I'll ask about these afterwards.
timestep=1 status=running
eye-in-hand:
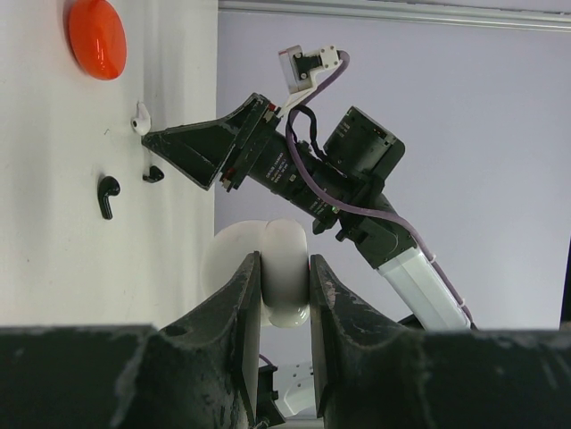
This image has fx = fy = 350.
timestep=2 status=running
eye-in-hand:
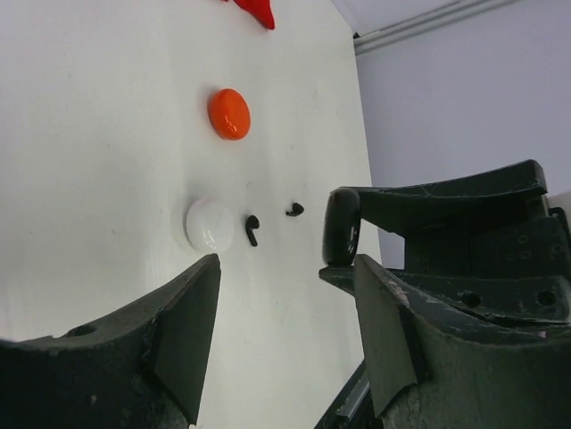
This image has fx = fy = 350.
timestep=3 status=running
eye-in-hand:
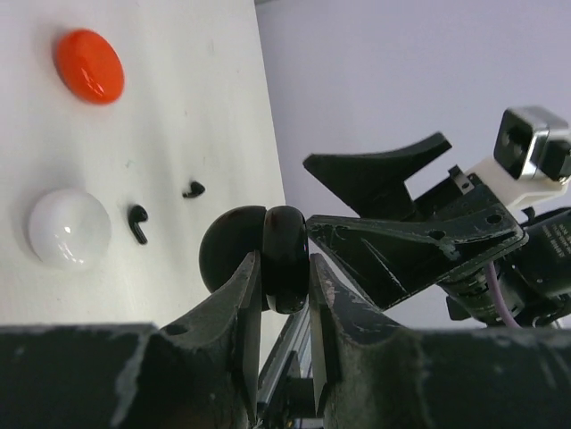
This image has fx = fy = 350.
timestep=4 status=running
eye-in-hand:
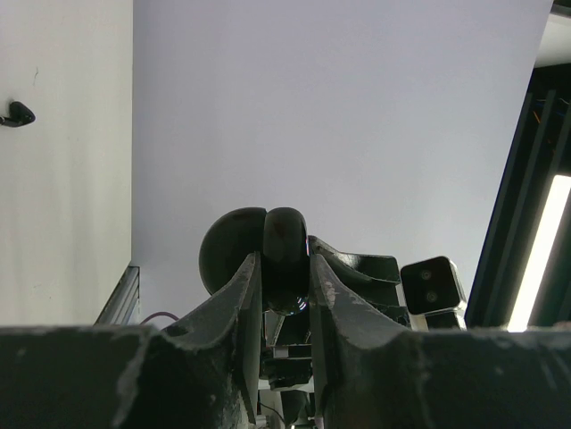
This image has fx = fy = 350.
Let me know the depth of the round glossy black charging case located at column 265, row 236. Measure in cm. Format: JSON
{"value_cm": 14.4}
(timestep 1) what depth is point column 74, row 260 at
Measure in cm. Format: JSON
{"value_cm": 22.3}
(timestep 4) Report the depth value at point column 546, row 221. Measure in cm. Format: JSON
{"value_cm": 210.1}
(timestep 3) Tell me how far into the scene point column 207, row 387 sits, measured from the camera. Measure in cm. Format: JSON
{"value_cm": 5.3}
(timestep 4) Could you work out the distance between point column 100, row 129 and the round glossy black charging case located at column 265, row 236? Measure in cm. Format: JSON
{"value_cm": 41.0}
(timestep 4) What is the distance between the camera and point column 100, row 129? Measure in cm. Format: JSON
{"value_cm": 45.3}
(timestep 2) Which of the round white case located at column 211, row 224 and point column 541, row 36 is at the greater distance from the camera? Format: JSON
{"value": "point column 541, row 36"}
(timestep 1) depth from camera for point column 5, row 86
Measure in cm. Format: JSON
{"value_cm": 16.1}
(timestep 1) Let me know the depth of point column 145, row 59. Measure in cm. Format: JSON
{"value_cm": 33.6}
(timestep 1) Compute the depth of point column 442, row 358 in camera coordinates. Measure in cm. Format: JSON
{"value_cm": 3.4}
